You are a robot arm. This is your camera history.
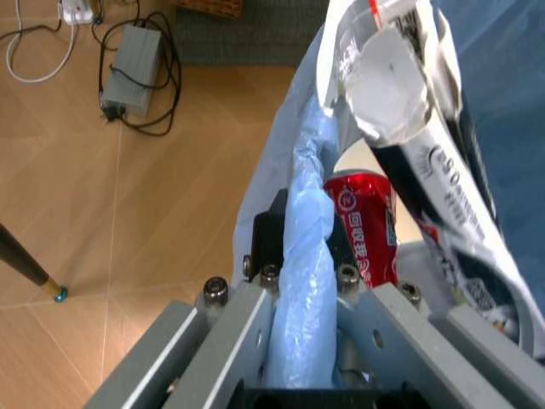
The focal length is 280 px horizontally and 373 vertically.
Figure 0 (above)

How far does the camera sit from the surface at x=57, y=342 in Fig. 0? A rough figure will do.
It's 708 mm away.
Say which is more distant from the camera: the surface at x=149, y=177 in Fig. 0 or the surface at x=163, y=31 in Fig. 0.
I think the surface at x=163, y=31 in Fig. 0.
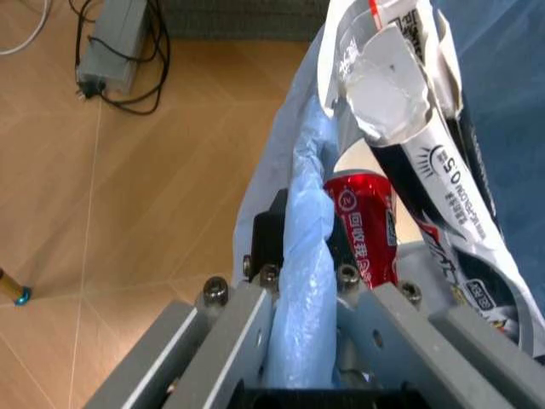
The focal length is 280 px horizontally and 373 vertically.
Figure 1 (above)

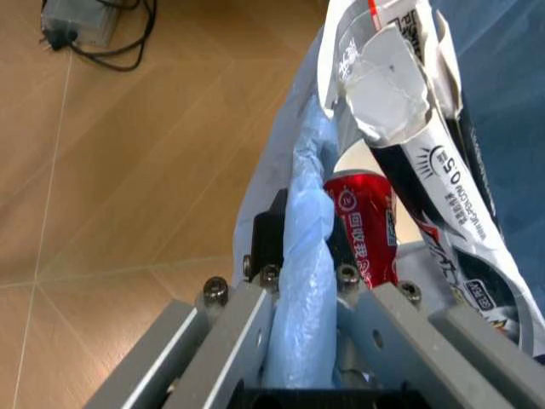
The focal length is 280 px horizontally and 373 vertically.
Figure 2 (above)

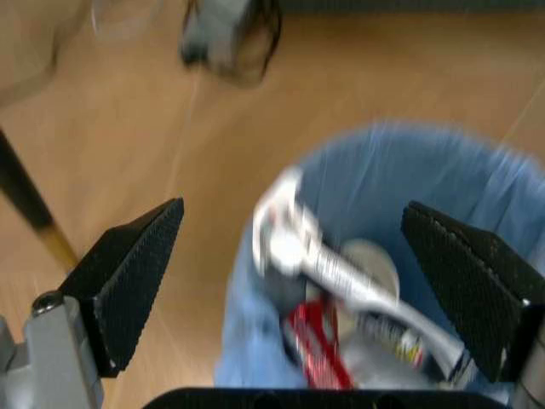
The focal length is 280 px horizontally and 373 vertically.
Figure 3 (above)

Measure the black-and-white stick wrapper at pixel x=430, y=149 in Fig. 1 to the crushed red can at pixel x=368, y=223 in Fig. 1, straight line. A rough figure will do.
About 64 mm.
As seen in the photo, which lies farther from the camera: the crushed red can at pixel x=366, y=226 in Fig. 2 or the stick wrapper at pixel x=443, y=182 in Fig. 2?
I'd go with the crushed red can.
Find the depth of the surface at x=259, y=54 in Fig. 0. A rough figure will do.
It's roughly 1025 mm from the lens.
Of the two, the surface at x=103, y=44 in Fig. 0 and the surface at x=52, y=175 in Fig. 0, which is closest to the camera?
The surface at x=52, y=175 in Fig. 0, by the look of it.
